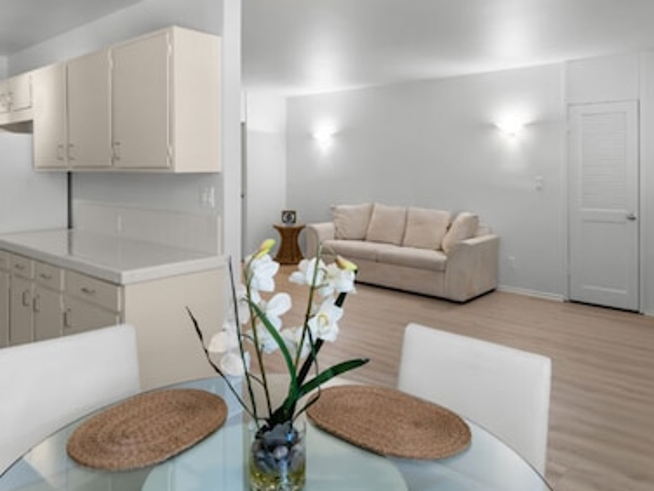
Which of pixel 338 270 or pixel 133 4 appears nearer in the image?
pixel 338 270

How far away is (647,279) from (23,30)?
19.2ft

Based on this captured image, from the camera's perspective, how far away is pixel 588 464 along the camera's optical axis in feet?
8.92

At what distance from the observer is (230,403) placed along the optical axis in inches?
61.3

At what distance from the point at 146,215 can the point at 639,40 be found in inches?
173

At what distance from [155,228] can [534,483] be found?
8.70 ft

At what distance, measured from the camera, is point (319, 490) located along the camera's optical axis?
115 cm

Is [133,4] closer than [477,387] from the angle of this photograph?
No

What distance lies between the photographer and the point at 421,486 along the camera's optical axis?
3.91ft

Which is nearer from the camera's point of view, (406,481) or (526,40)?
(406,481)

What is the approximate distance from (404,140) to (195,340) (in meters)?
4.70

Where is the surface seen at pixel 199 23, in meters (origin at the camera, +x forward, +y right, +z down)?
(2.90, -0.73, -1.26)

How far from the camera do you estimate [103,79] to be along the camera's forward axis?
9.96ft

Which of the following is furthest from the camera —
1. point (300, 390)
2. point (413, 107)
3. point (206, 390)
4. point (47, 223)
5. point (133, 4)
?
point (413, 107)

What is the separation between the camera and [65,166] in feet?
11.1

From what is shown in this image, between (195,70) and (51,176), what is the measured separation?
1898 millimetres

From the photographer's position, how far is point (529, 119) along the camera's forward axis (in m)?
5.90

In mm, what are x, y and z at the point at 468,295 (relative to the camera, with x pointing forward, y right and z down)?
(5778, 1446, 495)

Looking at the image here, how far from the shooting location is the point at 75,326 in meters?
2.86

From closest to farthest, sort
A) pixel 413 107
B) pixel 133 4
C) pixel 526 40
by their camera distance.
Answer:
1. pixel 133 4
2. pixel 526 40
3. pixel 413 107

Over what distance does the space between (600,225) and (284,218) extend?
12.9 ft

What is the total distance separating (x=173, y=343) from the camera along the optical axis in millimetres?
2758

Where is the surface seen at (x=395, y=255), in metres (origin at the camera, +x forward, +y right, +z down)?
(6.03, 0.74, 0.09)
